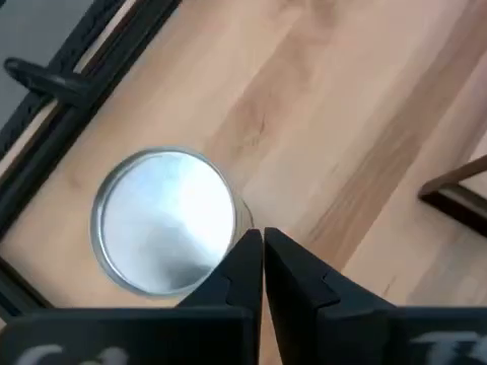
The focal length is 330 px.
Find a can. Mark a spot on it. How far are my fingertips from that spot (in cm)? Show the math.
Where the fingertips would meet: pixel (261, 243), depth: about 11.0 cm
Can: pixel (171, 218), depth: about 14.2 cm
Ahead = object depth - fingertip depth = 14.2 - 11.0 = 3.2 cm
Right of the fingertips: about -3.5 cm
Down from the fingertips: about -0.5 cm
Total distance = sqrt(ahead^2 + right^2 + down^2) = sqrt(3.2^2 + (-3.5)^2 + (-0.5)^2) = 4.8 cm
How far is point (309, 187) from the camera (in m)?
0.236
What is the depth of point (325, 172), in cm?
23.7
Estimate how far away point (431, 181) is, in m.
0.215
